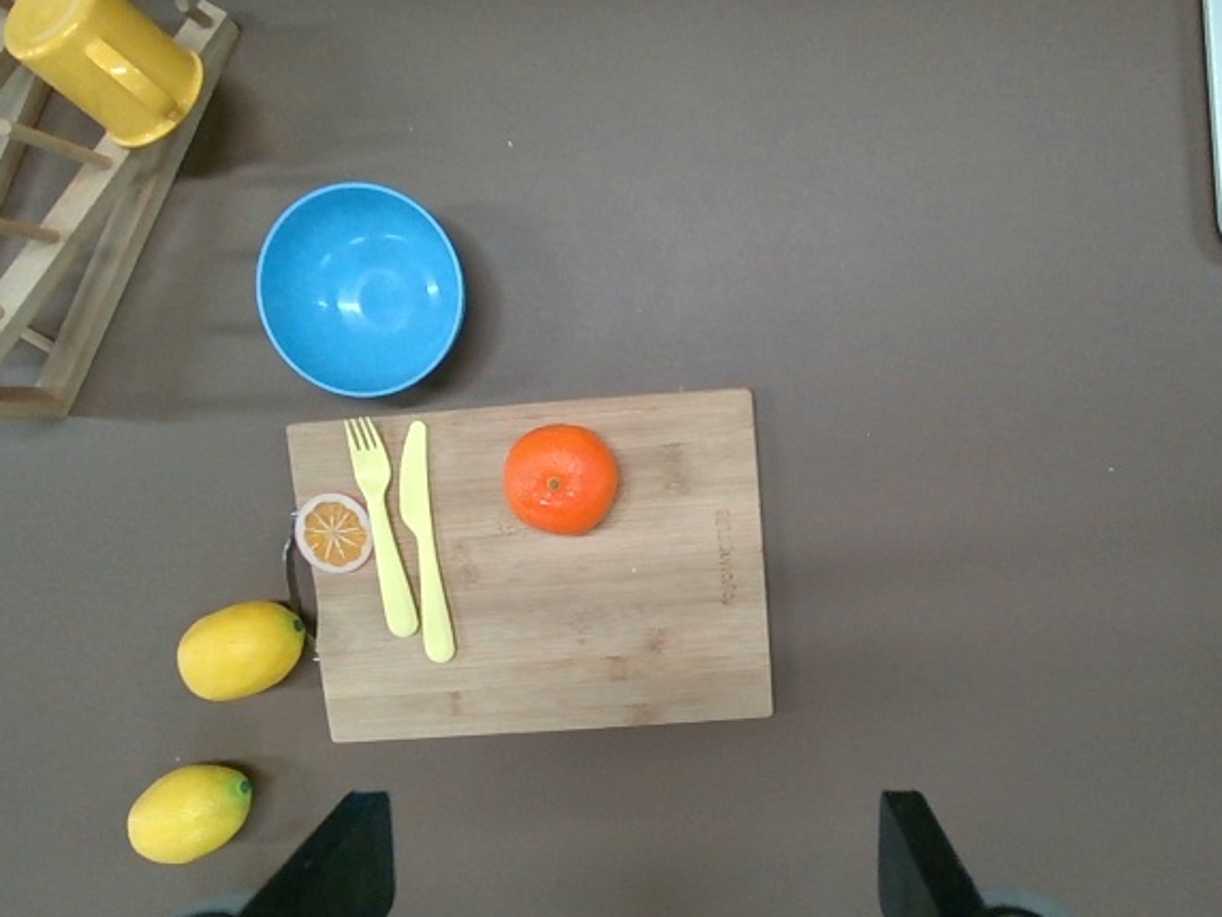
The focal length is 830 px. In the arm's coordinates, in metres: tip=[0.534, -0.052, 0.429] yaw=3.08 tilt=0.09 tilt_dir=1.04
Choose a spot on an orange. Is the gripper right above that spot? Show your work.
Orange: pixel (562, 467)
Spot straight below the gripper: (699, 486)
Offset right in the picture ≈ -0.085 m
Offset up in the picture ≈ 0.023 m
Picture right, in the arm's axes = (cos(yaw), sin(yaw)) = (cos(3.08), sin(3.08)) = (-0.998, 0.062)
Picture up, in the arm's axes = (-sin(yaw), cos(yaw)) = (-0.062, -0.998)
Move = offset right * picture right + offset up * picture up = -0.085 * (-0.998, 0.062) + 0.023 * (-0.062, -0.998) = (0.083, -0.028) m
Target = tip + move = (0.534, -0.052) + (0.083, -0.028) = (0.617, -0.080) m
Length of the move = sqrt(0.083^2 + (-0.028)^2) = 0.088 m
Lined up (within 0.02 m)? 0.088 >= 0.02, so no
